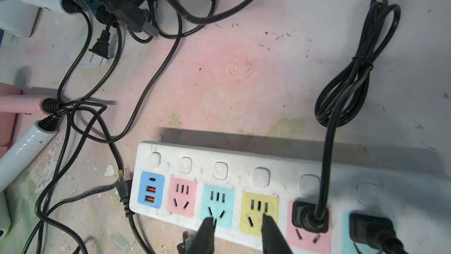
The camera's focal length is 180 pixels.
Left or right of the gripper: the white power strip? left
